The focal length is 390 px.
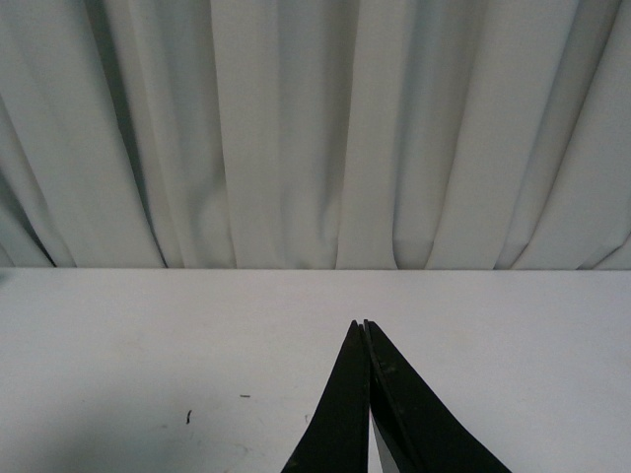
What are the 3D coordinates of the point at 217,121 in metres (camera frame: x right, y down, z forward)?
(-0.112, -0.136, 0.445)

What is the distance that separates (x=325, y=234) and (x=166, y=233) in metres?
0.22

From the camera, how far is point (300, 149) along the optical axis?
1.475 feet

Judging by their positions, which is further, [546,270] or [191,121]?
[546,270]

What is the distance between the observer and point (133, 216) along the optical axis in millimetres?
507

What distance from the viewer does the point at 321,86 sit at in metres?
0.41

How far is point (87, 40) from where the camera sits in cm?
39.2

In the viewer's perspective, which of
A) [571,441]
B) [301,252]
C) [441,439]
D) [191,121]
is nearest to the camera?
[441,439]

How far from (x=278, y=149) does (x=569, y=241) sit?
39.8 cm

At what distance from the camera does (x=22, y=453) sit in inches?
13.24

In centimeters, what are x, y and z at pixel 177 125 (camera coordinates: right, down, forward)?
(-15.3, -12.8, 43.3)

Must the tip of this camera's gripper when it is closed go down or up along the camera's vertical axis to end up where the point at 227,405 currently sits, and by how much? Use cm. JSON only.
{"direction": "down", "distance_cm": 13.5}

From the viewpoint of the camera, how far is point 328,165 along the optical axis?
0.47m

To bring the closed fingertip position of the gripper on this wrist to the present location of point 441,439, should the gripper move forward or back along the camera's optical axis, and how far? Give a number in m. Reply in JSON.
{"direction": "back", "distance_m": 0.039}

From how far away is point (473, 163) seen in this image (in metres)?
0.44

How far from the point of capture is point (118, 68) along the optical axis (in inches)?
16.75

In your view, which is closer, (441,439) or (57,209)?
(441,439)

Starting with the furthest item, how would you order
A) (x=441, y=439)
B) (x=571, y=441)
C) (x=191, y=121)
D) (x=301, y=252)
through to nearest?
(x=301, y=252) → (x=191, y=121) → (x=571, y=441) → (x=441, y=439)

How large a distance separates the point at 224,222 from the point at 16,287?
30.7 cm

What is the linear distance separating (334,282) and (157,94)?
314 mm

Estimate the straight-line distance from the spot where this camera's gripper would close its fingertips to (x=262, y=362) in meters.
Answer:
0.34

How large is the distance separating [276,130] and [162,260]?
0.898 feet

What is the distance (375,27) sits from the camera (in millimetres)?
363

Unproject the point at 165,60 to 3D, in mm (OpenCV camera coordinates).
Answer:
(-151, -181, 390)

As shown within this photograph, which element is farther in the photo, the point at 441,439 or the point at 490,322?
the point at 490,322

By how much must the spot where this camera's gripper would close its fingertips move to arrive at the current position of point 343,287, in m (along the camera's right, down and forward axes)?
(0.030, 0.040, 0.433)

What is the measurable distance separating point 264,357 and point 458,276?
295 millimetres
